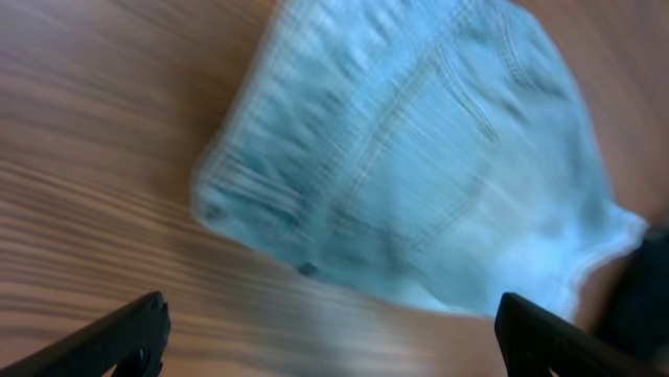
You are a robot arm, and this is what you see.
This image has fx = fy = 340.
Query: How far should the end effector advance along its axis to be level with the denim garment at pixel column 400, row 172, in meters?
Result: ~0.159 m
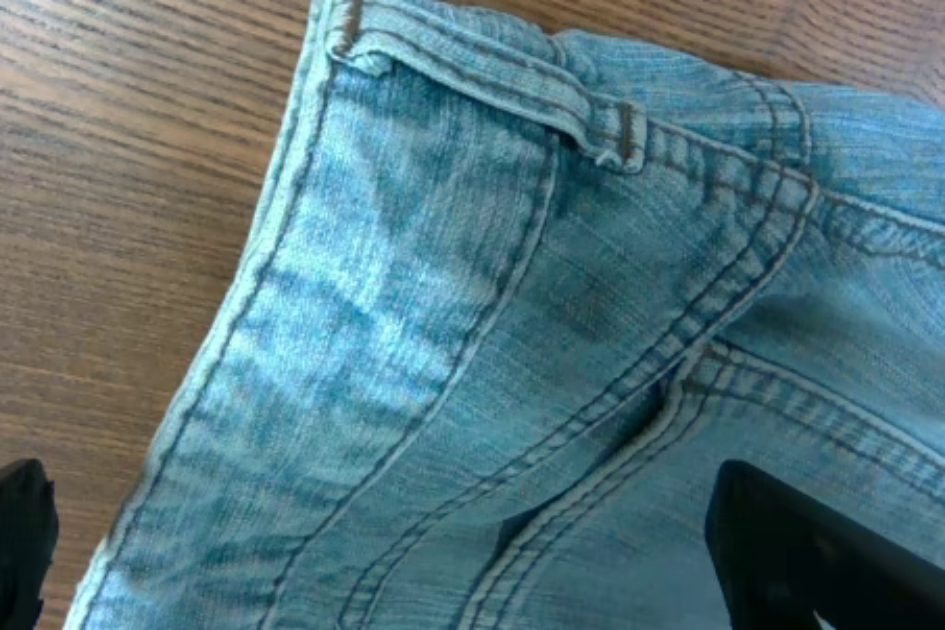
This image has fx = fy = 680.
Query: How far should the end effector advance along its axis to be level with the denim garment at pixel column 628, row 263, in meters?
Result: ~0.053 m
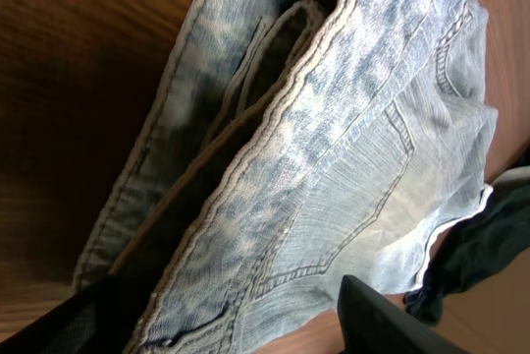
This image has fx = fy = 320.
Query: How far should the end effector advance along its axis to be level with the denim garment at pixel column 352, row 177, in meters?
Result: ~0.111 m
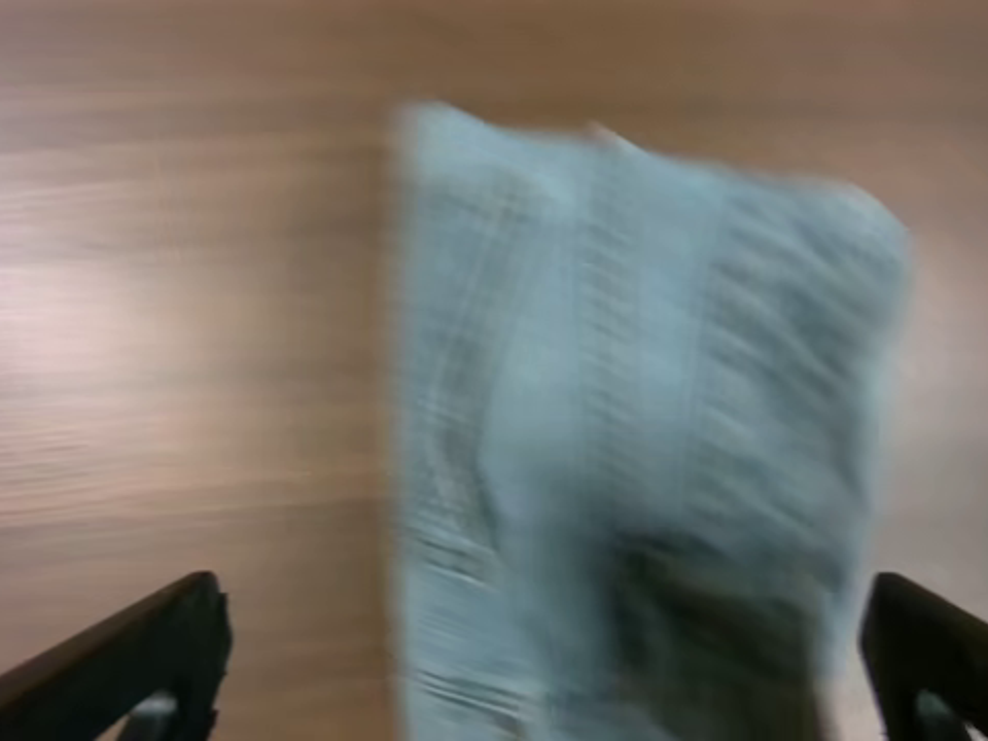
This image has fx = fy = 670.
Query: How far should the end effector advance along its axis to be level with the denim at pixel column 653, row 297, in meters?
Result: ~0.209 m
